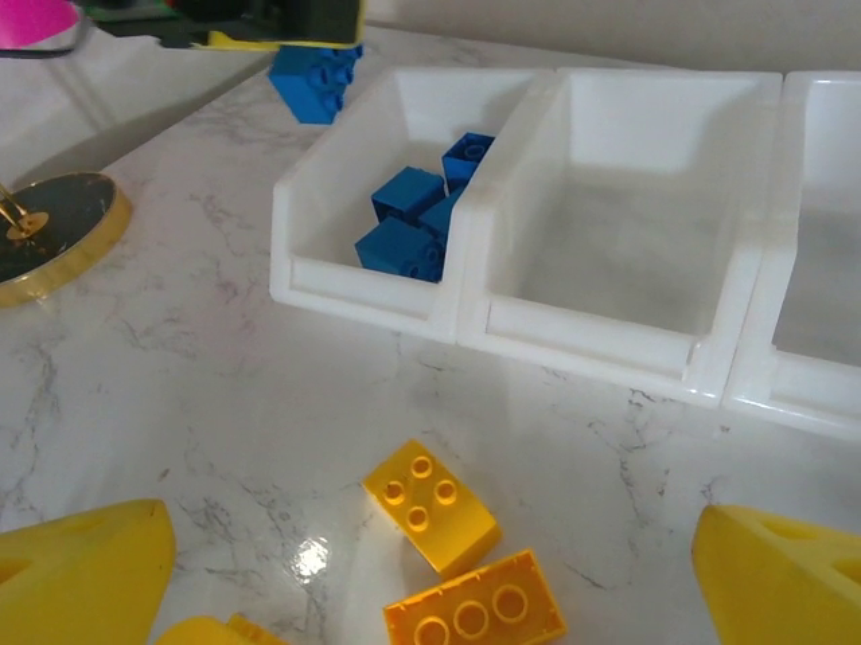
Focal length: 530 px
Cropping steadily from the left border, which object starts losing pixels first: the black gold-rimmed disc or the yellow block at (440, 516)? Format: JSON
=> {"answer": "the black gold-rimmed disc"}
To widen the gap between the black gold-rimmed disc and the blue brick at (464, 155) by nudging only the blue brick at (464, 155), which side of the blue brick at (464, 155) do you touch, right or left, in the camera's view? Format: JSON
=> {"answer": "left"}
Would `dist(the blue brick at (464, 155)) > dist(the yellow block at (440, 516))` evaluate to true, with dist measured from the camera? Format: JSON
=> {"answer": "yes"}
